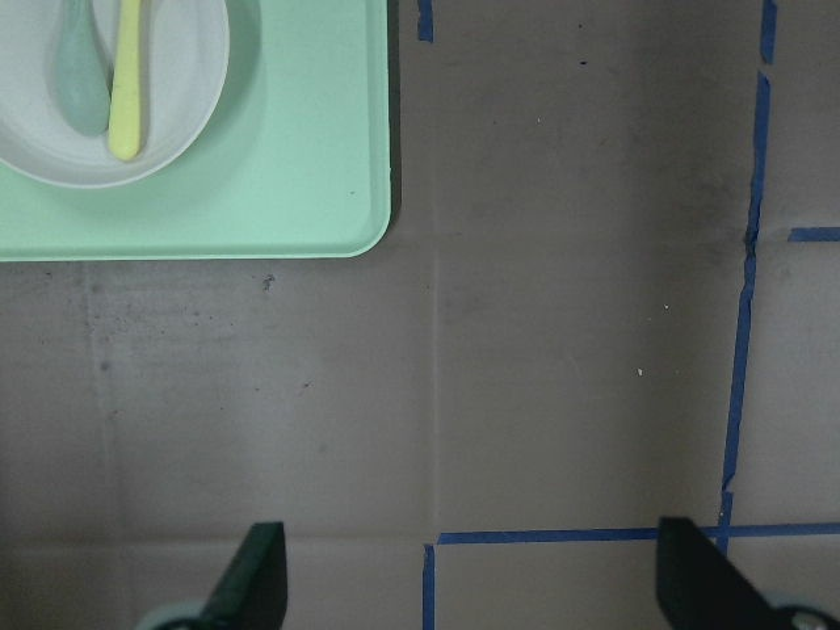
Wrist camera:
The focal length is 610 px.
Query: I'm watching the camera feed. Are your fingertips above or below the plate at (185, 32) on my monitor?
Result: Below.
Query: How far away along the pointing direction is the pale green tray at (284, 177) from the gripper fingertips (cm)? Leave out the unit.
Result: 27.7
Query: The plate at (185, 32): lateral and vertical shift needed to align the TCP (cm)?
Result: left 17.2 / up 22.0
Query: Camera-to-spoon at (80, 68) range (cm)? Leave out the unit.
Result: 40.4
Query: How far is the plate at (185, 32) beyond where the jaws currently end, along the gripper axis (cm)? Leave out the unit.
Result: 26.5
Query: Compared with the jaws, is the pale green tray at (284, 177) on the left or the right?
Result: left
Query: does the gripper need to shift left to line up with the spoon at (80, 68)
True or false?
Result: True.
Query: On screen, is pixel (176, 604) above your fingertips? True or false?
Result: False.
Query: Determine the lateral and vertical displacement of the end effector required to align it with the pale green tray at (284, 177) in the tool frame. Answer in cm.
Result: left 11.1 / up 12.6
